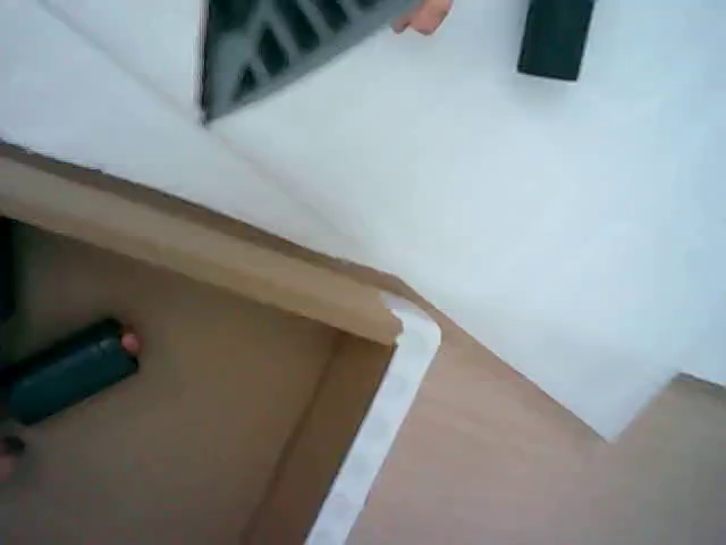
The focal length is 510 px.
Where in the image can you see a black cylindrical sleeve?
(68,369)

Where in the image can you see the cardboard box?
[226, 275]

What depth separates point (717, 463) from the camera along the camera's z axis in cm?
27.1
